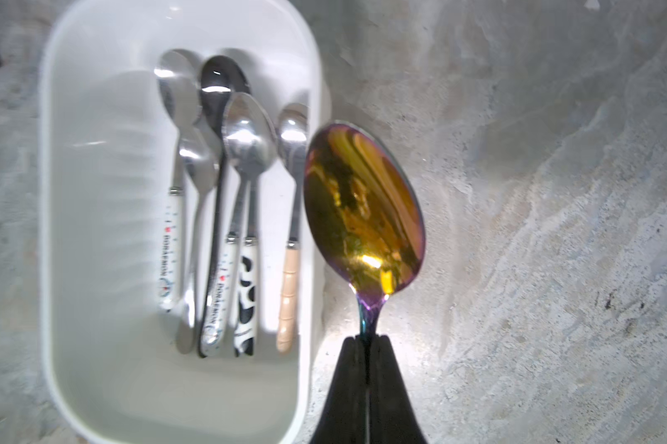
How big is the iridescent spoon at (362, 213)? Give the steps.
Physical size ≈ 5.6 cm
Opposite edges: (322, 128), (399, 290)
Apparent size = √((399 − 322)² + (290 − 128)²) = 179 px
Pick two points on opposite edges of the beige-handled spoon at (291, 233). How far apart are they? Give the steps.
Physical size ≈ 16.2 cm
Opposite edges: (291, 103), (291, 346)
Apparent size = 346 − 103 = 243 px
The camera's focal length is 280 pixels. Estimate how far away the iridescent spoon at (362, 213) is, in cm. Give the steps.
Distance = focal length × physical size / apparent size = 280 × 5.6 / 179 = 8.8 cm
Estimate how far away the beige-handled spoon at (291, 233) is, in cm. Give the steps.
Distance = focal length × physical size / apparent size = 280 × 16.2 / 243 = 18.7 cm
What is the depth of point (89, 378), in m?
0.176
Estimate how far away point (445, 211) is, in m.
0.194
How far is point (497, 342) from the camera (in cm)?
19.4
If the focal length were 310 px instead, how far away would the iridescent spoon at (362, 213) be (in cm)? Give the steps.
Distance = focal length × physical size / apparent size = 310 × 5.6 / 179 = 9.7 cm
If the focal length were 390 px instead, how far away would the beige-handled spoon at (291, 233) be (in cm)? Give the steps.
Distance = focal length × physical size / apparent size = 390 × 16.2 / 243 = 26.0 cm
